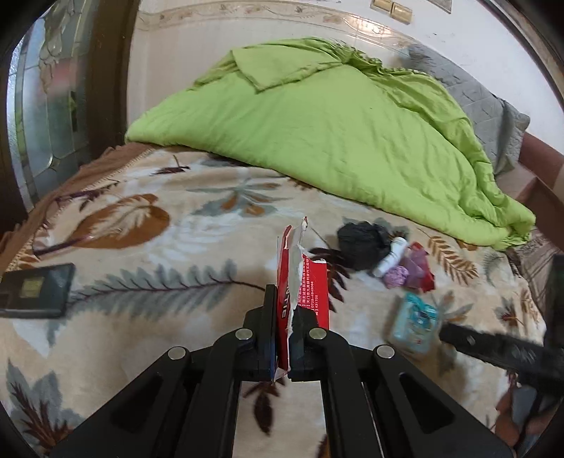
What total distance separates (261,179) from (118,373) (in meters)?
0.36

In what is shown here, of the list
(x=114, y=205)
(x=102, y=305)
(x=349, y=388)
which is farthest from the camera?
(x=114, y=205)

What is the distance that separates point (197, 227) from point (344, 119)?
384 mm

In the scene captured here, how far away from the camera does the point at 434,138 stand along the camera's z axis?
0.47m

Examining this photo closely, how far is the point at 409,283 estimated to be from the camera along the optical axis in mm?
248

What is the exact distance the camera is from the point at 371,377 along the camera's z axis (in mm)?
62

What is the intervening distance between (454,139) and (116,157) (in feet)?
3.13

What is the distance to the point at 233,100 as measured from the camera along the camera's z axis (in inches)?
15.69

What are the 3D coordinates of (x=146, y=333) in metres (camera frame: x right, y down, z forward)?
(-0.115, 0.084, 0.146)

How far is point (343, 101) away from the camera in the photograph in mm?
427

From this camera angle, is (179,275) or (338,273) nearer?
(179,275)

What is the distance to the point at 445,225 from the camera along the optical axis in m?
0.40

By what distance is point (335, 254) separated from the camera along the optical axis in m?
0.28

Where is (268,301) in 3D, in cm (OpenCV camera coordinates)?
(-0.6, 3.2, 10.2)

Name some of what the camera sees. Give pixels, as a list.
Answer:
- red wrapper (303, 285)

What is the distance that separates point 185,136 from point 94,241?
292 mm

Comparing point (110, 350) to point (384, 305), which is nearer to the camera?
point (110, 350)

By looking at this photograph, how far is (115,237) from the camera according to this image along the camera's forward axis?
213mm
